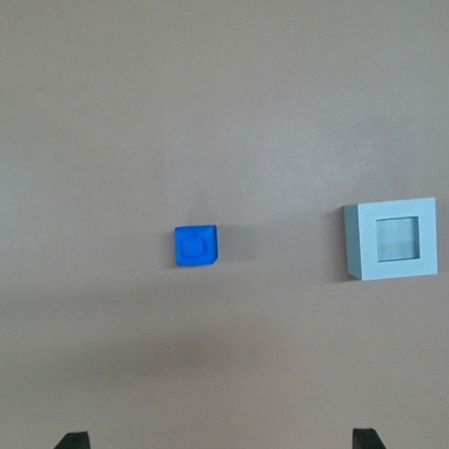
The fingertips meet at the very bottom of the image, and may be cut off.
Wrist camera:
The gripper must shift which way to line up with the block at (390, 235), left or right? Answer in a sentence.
For the block at (390, 235), it's right.
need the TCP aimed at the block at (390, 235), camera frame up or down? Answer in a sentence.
Move up in the image.
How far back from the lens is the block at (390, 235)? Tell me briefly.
Somewhere near 525 mm.
